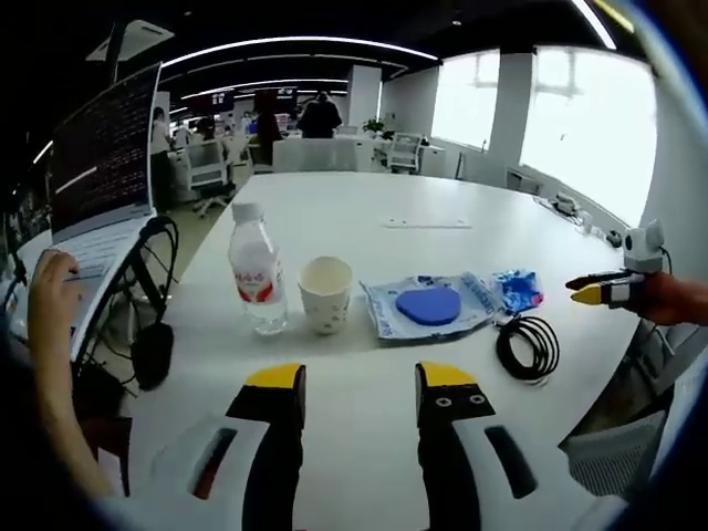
With only the camera's flash as light, would the bottle at (254, 260) receive less flash light than the blue disc? no
Imagine a barrier running down the left edge of the frame. Which would be nearer to it sideways, the white paper cup or the blue disc? the white paper cup
After mirroring the image horizontally, which of the two has the smaller x coordinate, the white paper cup or the blue disc? the blue disc
Which of the bottle at (254, 260) or the blue disc could a straight wire from the camera reach only using the longer length? the blue disc
